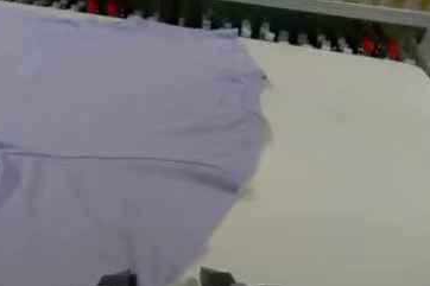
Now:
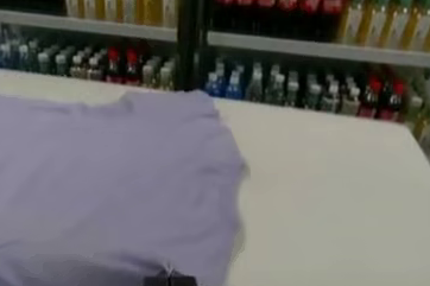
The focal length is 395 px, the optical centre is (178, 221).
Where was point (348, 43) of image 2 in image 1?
[341, 0]
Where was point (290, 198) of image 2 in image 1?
[304, 128]
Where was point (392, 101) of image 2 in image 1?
hidden
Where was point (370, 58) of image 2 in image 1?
[362, 15]
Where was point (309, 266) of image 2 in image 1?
[335, 195]
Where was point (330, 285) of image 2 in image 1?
[363, 215]
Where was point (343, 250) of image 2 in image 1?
[372, 180]
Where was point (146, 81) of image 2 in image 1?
hidden
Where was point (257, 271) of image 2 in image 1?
[275, 199]
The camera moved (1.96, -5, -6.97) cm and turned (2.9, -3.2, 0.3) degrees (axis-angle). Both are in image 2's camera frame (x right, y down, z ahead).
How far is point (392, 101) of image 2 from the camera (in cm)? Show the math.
Match in image 1: hidden, so can't triangulate
Depth ≈ 139.9 cm
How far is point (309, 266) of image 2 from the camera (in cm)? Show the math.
Match in image 1: (335, 195)
Lens distortion: small
Without the rotation = (335, 195) rotated by (-2.9, 3.2, -0.3) degrees = (361, 214)
Parallax in x = 361 - 309 = 52 px
Pixels from centre = 361 - 178 = 183 px
Depth = (focal length * move right - pixels from centre * move ahead) / parallax = (395 * 1.96 - 183 * (-6.97)) / 52 = (774.2 - (-1275.51)) / 52 = 2049.71 / 52 = 39.4 cm
